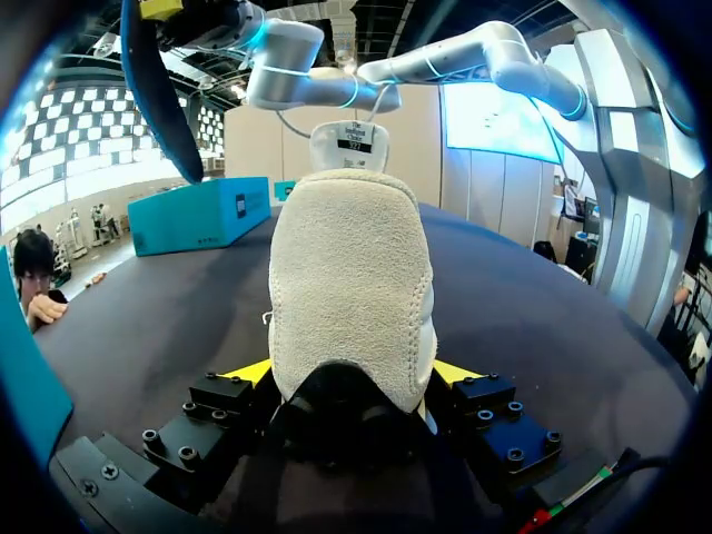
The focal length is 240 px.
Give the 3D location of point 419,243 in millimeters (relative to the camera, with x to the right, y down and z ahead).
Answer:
(21, -9, 73)

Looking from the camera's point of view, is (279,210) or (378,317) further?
(279,210)

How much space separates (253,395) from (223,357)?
109mm

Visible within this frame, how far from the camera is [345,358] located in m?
0.069

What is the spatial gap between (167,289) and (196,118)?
824.3 centimetres

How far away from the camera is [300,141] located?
2.098 m

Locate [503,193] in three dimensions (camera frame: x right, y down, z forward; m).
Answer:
(1.623, -0.864, 2.081)

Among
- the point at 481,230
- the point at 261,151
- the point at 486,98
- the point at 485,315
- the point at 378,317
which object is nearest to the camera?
the point at 378,317

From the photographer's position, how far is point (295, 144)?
211.5 centimetres

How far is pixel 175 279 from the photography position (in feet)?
0.936

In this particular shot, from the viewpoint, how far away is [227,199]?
420 millimetres

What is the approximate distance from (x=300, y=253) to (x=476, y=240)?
1.560 feet

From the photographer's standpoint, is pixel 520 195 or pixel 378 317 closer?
pixel 378 317

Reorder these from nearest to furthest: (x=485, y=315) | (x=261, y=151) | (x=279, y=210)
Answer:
(x=485, y=315) < (x=279, y=210) < (x=261, y=151)

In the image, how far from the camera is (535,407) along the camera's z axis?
98mm

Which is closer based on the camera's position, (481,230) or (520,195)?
(481,230)

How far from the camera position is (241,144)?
2148 millimetres

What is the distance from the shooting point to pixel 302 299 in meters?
0.072

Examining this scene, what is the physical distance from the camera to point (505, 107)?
1.258 meters

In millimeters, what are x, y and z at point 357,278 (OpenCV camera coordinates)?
(1, 2, 72)

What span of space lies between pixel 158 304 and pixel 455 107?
88.18 inches

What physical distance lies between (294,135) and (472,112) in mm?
1721

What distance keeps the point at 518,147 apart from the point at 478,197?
829 millimetres
